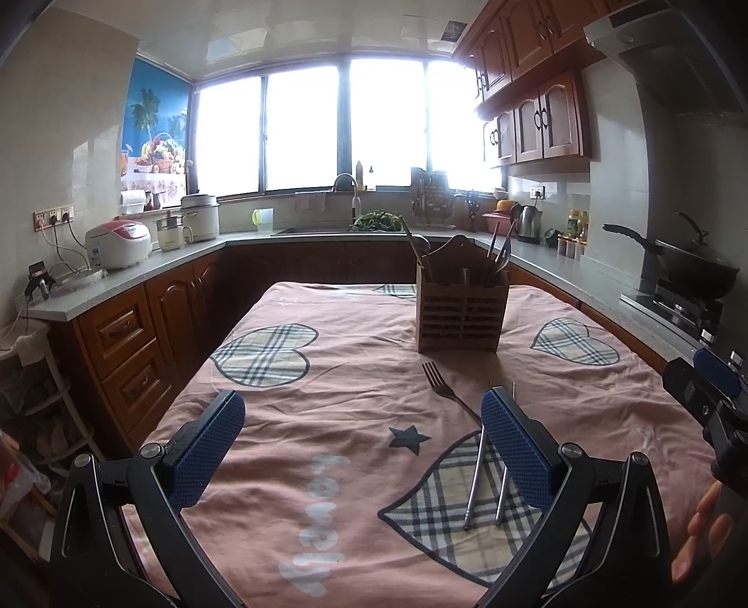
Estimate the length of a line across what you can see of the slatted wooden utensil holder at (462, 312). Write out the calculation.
Actual span ≈ 19.0 cm
Opposite edges: (462, 349), (463, 236)
Apparent span = √((463 - 462)² + (349 - 236)²) = 113 px
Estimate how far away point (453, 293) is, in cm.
42.7
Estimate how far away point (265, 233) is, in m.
1.772
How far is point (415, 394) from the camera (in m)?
0.360
